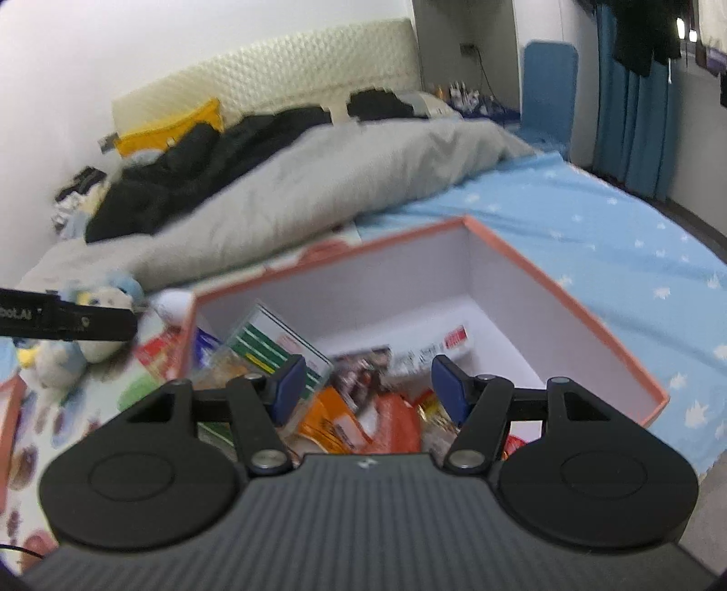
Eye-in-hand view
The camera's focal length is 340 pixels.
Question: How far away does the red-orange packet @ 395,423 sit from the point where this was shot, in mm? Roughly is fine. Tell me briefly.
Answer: Roughly 252 millimeters from the viewpoint.

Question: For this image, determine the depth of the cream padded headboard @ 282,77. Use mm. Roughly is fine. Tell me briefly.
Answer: Around 1562 millimeters.

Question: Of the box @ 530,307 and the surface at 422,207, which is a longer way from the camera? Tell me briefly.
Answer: I'd go with the surface at 422,207.

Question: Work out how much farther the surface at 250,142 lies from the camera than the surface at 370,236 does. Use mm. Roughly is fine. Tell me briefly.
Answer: 173 millimeters farther.

